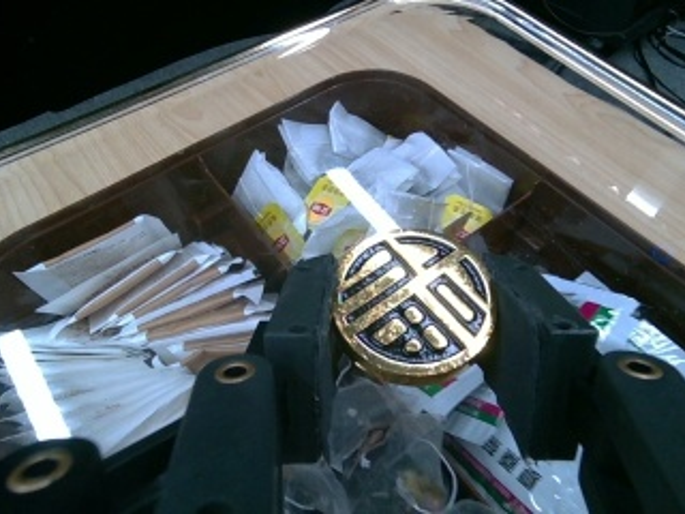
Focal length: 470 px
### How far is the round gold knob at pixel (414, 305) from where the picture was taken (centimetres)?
around 9.0 centimetres

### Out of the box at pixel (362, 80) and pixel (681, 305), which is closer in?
pixel (681, 305)

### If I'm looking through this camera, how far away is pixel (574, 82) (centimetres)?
around 35.4 centimetres

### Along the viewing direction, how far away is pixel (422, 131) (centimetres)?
around 26.4 centimetres

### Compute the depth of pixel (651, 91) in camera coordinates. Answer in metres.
around 0.337 metres

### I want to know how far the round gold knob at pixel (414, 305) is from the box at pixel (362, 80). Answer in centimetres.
around 21.8 centimetres

